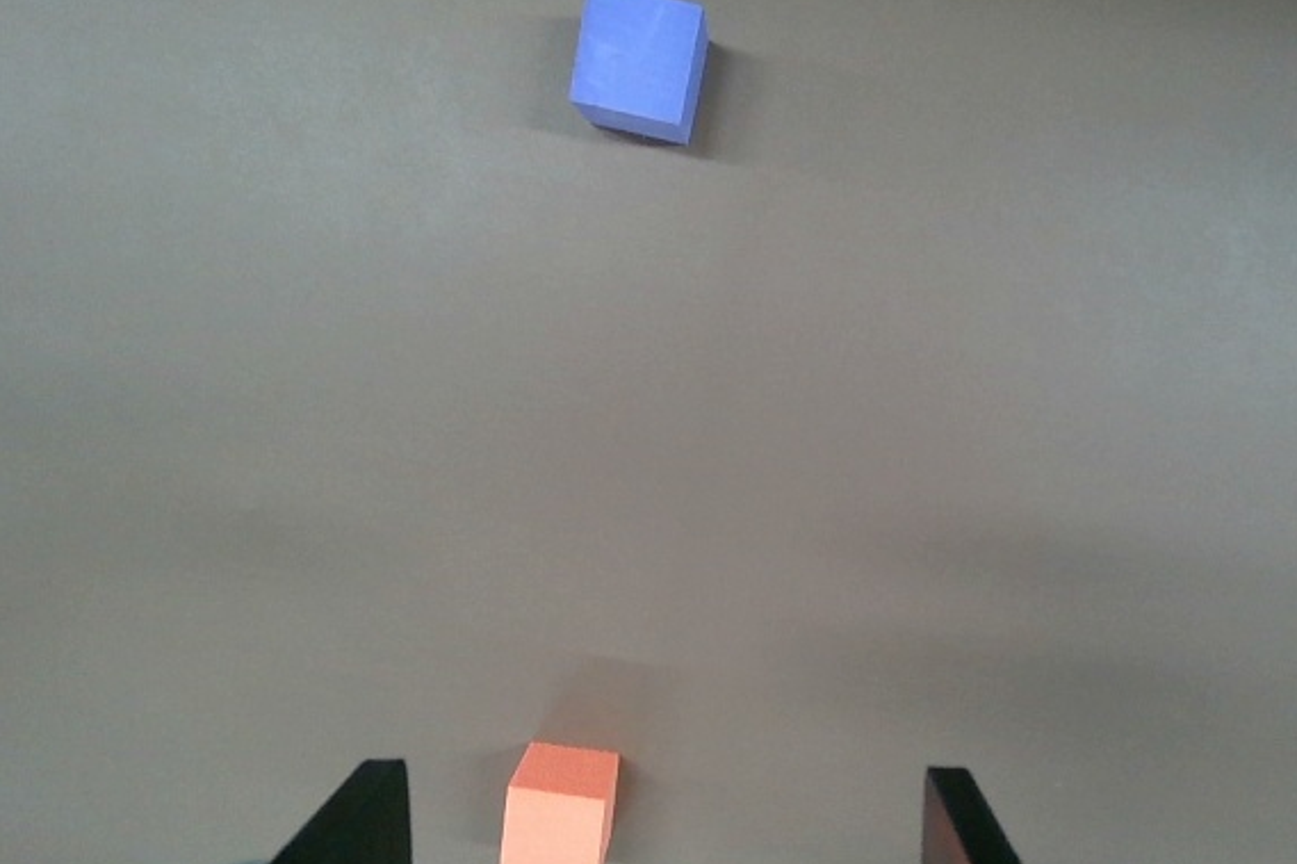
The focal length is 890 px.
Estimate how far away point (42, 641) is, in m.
0.577
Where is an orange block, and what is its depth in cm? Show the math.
Pixel: (561, 787)
Edge pixels: (507, 808), (611, 823)
Size in the image = sqrt((611 - 507)**2 + (823 - 808)**2) = 105 px
Actual size ~ 6.3 cm
Depth = focal length * actual size / size in the image = 890 * 6.3 / 105 = 53.4 cm
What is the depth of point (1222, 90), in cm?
50.6
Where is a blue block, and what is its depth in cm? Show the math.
Pixel: (643, 42)
Edge pixels: (577, 50), (700, 75)
Size in the image = sqrt((700 - 577)**2 + (75 - 50)**2) = 126 px
Actual size ~ 6.4 cm
Depth = focal length * actual size / size in the image = 890 * 6.4 / 126 = 45.2 cm
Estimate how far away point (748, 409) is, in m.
0.543
